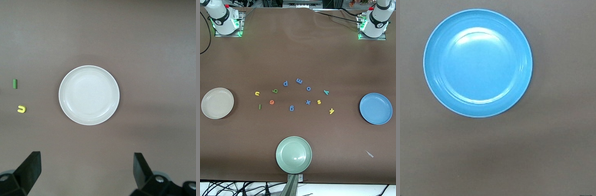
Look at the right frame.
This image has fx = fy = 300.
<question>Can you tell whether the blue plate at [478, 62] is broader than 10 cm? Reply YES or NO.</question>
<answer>YES</answer>
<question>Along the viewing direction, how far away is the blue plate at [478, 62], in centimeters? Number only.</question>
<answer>56.0</answer>
